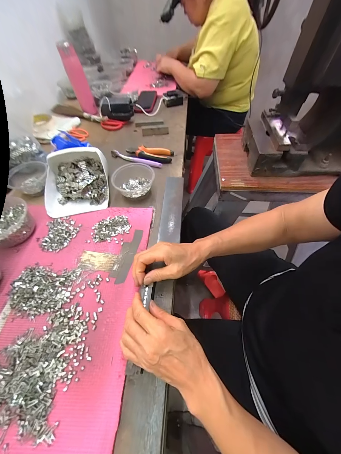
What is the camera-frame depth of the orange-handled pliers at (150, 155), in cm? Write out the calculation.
Edges: (126, 149), (172, 160)
Physical size across the line of sight ≈ 14.9 cm
Size in pixels = √((172 - 126)² + (160 - 149)²) = 47 px
Focal length ≈ 180 px
Depth = focal length · physical size / size in pixels = 180 · 14.9 / 47 = 57.1 cm
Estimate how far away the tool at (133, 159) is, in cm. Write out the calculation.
Edges: (111, 152), (161, 167)
Physical size across the line of sight ≈ 16.7 cm
Size in pixels = √((161 - 111)² + (167 - 152)²) = 52 px
Depth = focal length · physical size / size in pixels = 180 · 16.7 / 52 = 57.8 cm
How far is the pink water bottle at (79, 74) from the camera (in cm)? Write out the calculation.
Edges: (62, 40), (92, 114)
Physical size across the line of sight ≈ 30.9 cm
Size in pixels = √((92 - 62)² + (114 - 40)²) = 80 px
Depth = focal length · physical size / size in pixels = 180 · 30.9 / 80 = 69.5 cm
